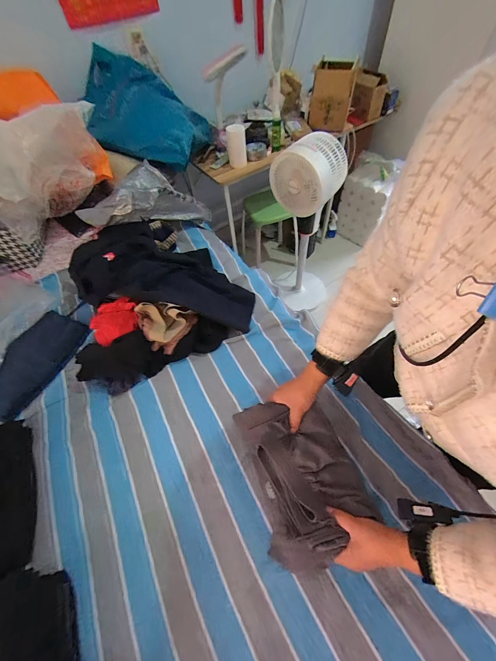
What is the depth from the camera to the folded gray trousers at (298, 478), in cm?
51.8
